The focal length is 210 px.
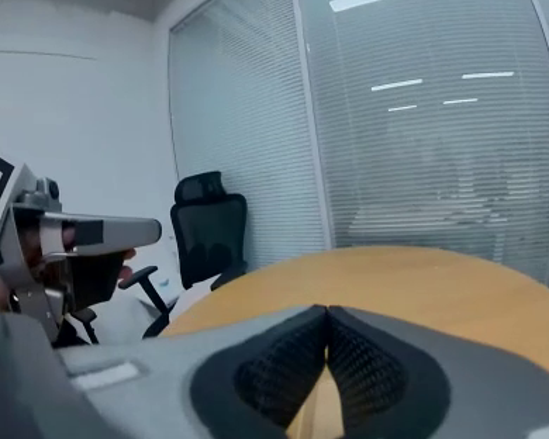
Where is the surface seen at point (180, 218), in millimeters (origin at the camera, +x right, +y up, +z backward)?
(-578, -1, -1320)

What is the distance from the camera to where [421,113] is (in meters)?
0.636

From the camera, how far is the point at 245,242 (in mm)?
1345

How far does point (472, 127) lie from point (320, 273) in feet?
2.664

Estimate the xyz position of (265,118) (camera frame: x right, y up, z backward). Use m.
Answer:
(-0.063, 0.516, -1.042)

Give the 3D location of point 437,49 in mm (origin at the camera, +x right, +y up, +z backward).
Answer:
(602, 676, -518)

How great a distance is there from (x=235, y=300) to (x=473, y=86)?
1152 mm

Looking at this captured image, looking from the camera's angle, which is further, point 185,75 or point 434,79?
point 185,75

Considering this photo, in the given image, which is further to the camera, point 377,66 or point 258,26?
point 258,26

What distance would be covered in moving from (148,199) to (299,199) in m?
1.259

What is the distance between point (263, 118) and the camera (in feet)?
3.430

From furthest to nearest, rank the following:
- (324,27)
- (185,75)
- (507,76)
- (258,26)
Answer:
(185,75)
(258,26)
(324,27)
(507,76)

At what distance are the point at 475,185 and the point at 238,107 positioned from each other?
1.230 m

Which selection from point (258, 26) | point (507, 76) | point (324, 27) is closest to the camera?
point (507, 76)

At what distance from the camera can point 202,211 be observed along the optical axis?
127.1 centimetres

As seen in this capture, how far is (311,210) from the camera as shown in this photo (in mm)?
1034

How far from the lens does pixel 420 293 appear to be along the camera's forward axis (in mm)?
452

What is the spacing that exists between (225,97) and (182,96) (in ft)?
1.477

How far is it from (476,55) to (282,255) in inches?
52.97

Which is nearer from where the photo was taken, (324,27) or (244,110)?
(324,27)

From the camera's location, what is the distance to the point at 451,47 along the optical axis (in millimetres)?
481

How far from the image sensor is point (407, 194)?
0.758 meters

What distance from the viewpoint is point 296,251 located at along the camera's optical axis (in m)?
1.152
